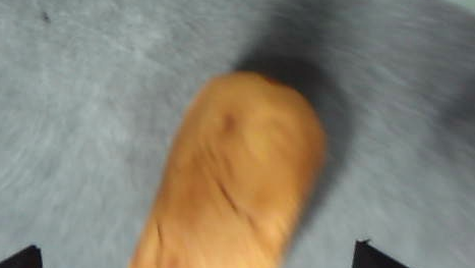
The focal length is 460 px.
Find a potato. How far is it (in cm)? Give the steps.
Pixel: (246, 158)
Edges: (162, 182), (290, 236)
Size in the image = √((290 − 162)² + (236 − 182)²) = 139 px
True size ≈ 4.3 cm
Depth = focal length × true size ÷ size in the image = 460 × 4.3 ÷ 139 = 14.2 cm
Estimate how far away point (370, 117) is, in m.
0.16
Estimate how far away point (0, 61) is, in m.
0.20
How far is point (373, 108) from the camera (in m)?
0.16
